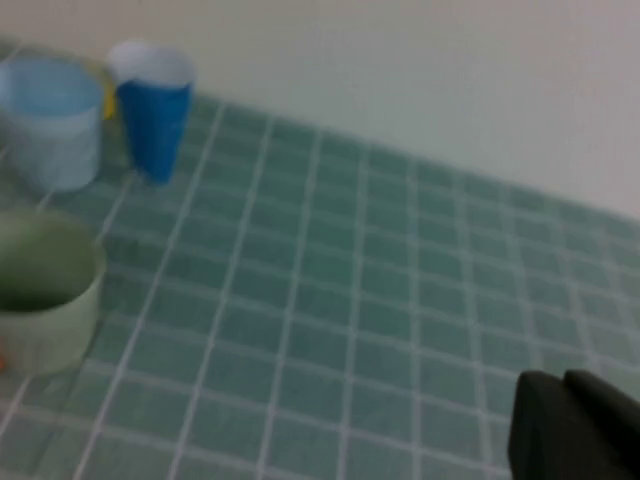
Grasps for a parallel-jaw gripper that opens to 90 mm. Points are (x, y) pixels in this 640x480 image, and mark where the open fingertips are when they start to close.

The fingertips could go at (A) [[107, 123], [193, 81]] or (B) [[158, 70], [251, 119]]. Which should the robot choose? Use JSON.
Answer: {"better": "A", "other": "slips"}

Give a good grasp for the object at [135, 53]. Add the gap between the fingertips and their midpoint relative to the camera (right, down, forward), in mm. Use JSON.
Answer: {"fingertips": [[103, 74], [198, 125]], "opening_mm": 81, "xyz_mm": [-115, -106, 434]}

